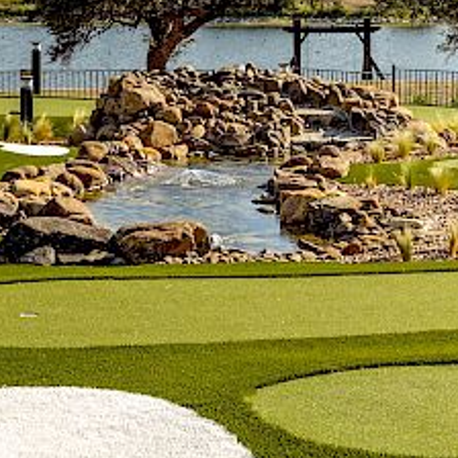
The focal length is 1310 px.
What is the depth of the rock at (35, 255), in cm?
1110.2
